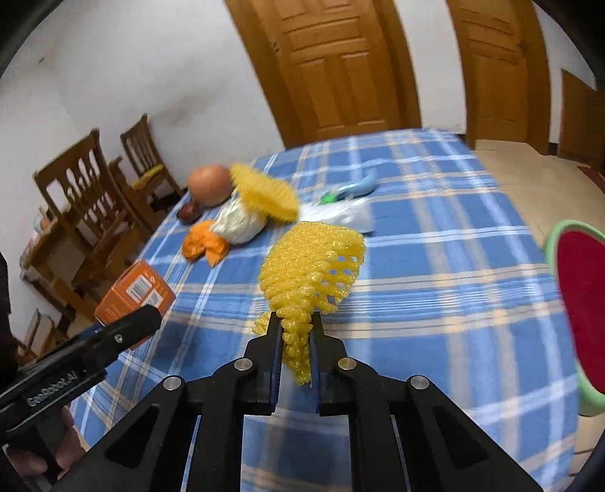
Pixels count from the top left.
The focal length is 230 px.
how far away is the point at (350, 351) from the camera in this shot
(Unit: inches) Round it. 6 inches
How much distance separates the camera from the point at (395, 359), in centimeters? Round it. 13 centimeters
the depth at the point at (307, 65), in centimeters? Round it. 120 centimeters
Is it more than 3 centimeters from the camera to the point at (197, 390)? Yes
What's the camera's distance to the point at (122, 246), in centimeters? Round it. 85 centimeters
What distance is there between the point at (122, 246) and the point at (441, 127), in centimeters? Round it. 198 centimeters
